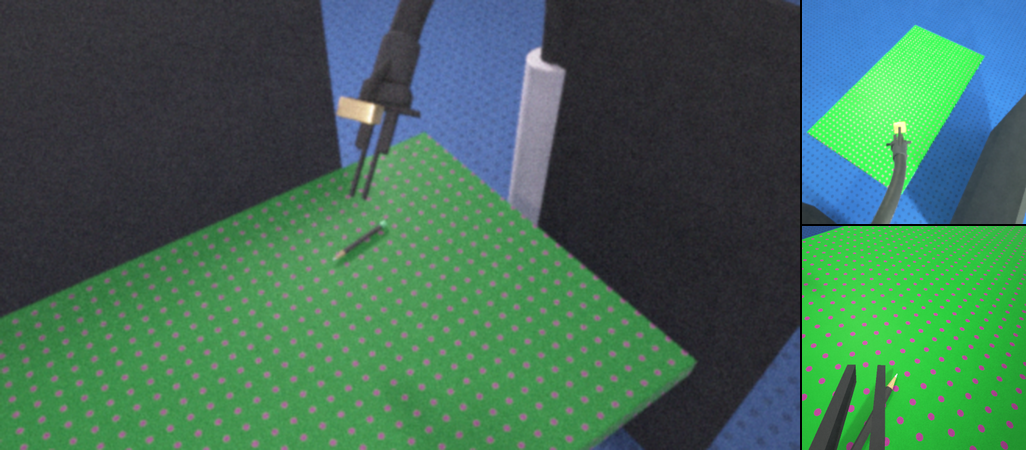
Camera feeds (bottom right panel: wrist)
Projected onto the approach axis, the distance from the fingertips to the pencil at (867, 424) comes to 0.033 m.
